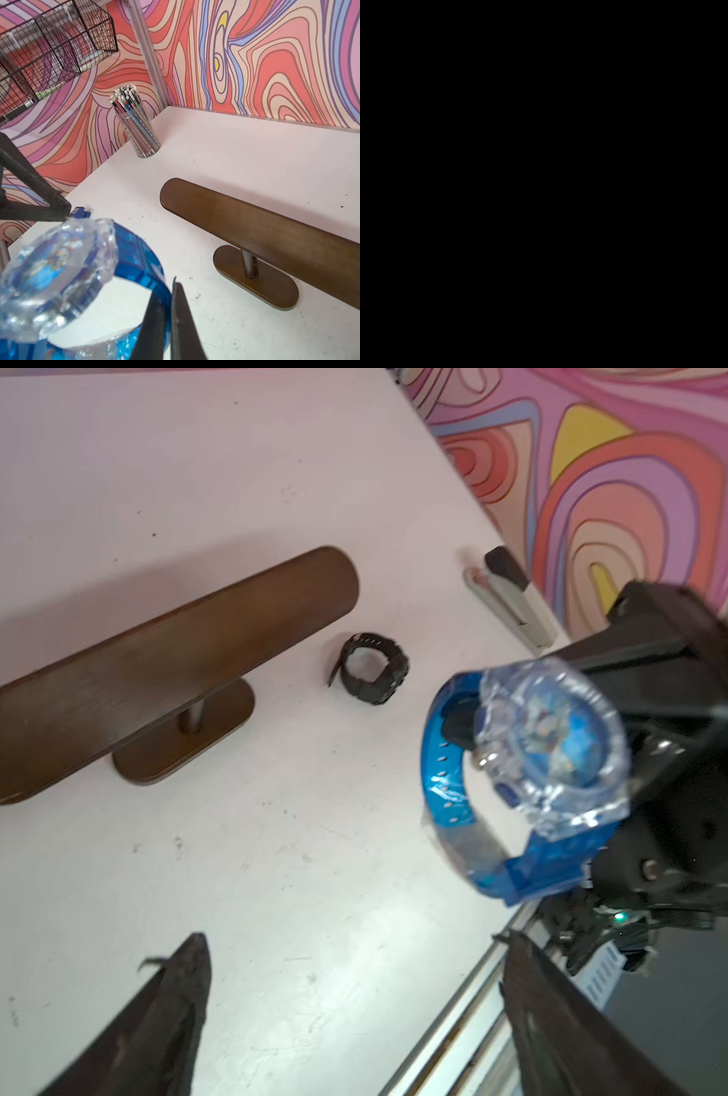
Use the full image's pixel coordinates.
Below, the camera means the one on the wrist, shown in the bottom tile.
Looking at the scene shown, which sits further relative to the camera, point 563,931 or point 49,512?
point 563,931

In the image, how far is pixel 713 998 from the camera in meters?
0.515

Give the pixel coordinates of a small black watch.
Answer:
(367, 674)

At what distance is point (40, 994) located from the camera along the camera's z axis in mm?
266

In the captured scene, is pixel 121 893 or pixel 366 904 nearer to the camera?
pixel 121 893

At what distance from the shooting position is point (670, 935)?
52.0 cm

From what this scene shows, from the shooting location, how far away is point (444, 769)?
15.9 centimetres

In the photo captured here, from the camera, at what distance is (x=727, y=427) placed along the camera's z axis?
18.43 inches

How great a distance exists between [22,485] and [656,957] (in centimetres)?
82.1

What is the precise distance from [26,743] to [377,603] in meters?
0.390

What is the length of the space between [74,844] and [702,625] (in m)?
0.384

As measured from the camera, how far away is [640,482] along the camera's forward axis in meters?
0.547

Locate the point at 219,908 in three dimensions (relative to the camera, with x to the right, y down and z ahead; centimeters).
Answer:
(-11.6, 13.2, 32.5)

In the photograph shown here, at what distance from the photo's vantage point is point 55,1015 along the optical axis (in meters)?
0.266

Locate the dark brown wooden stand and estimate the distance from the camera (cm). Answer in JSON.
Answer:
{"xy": [141, 676], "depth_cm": 20.6}

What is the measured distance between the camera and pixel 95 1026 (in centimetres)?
27.2

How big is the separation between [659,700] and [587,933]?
16.30 inches

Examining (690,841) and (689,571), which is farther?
(689,571)

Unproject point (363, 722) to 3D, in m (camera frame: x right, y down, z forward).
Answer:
(-0.001, -0.009, 0.435)
